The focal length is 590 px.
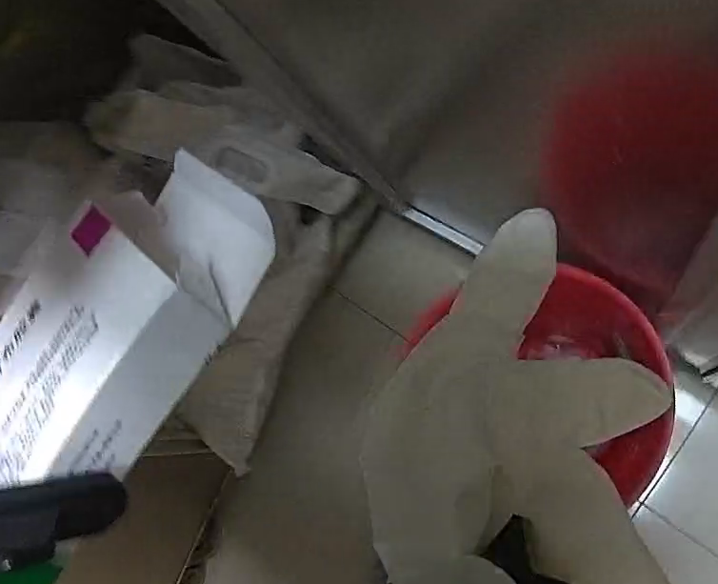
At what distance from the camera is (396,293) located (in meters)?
0.675

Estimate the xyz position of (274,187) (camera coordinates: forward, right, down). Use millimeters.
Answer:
(506, -76, -93)

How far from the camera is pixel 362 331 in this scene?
683 millimetres

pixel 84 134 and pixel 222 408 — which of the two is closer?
pixel 84 134

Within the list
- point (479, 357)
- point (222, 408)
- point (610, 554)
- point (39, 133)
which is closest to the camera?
point (610, 554)

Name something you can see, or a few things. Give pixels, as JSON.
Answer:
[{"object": "red bin", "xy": [618, 346]}]

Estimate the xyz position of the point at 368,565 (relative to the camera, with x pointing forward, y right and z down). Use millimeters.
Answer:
(630, 2, 319)

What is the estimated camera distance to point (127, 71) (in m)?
0.434

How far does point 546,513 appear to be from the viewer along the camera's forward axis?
0.118 metres

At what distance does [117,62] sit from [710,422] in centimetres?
70.1

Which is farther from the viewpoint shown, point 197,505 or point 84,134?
point 197,505

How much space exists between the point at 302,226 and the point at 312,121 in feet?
0.569

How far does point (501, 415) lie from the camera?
0.132 metres

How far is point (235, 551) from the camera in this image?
27.33 inches

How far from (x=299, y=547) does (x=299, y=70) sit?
55.1 cm

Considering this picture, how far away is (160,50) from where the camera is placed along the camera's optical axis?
42.3 cm

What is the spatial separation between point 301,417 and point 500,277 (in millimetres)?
571

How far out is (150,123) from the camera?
438mm
